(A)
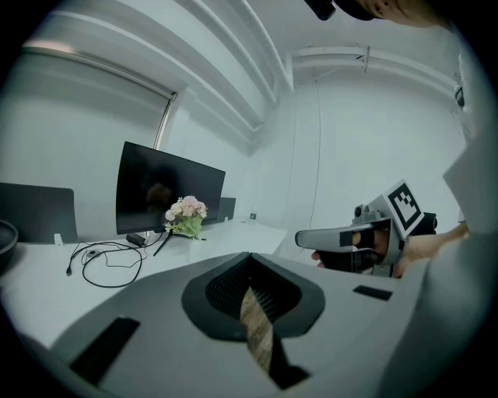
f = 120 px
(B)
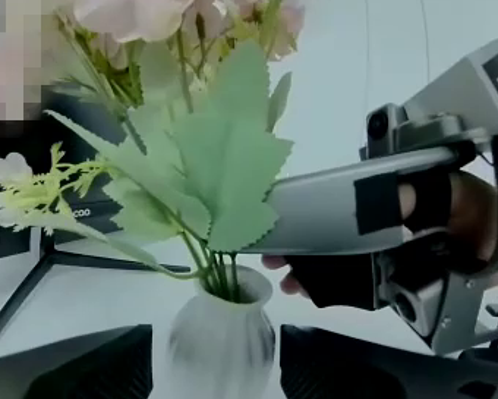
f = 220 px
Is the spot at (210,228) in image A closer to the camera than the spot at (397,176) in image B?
no
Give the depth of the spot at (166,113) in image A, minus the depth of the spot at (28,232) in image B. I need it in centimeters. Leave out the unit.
41.2
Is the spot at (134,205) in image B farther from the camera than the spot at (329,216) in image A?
no
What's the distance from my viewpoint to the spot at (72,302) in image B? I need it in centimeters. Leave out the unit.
18.6
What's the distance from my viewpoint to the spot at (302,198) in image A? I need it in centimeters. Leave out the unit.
116.9
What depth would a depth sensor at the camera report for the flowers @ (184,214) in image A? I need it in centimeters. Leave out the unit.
39.6
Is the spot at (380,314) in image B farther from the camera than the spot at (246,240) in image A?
no
